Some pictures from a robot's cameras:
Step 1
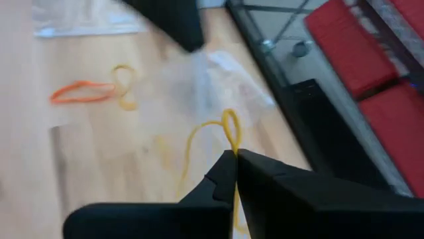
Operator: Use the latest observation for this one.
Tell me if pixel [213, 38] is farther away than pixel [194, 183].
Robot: yes
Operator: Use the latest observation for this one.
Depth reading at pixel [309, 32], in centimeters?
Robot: 125.3
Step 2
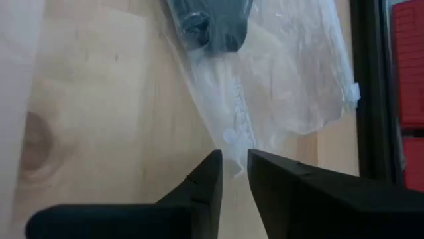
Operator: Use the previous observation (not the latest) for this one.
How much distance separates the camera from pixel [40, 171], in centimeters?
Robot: 23.9
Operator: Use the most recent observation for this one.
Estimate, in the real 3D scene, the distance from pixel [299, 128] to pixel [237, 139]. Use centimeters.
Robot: 5.5
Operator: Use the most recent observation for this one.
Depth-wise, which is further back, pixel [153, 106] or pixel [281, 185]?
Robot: pixel [153, 106]
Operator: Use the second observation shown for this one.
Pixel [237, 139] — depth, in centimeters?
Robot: 13.3
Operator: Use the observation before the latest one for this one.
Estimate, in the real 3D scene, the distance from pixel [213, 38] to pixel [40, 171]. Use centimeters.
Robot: 35.7
